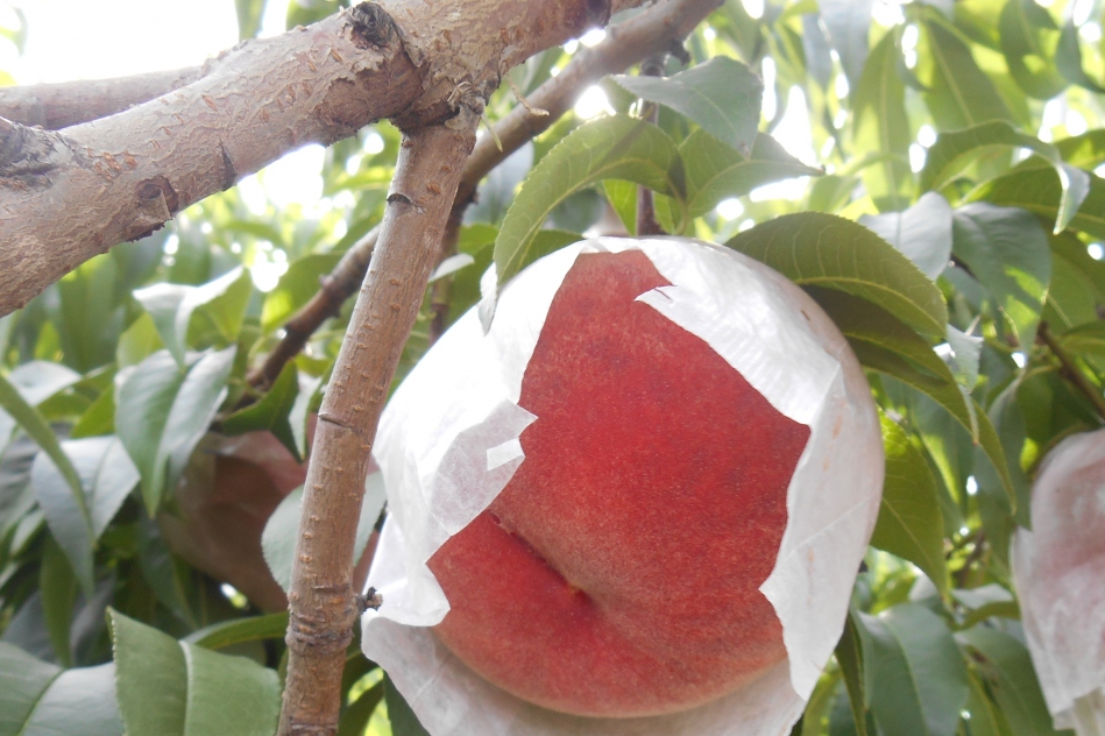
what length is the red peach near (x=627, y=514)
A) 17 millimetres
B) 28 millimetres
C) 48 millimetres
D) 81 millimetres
D)
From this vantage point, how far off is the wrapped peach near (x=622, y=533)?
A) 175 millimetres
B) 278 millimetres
B)
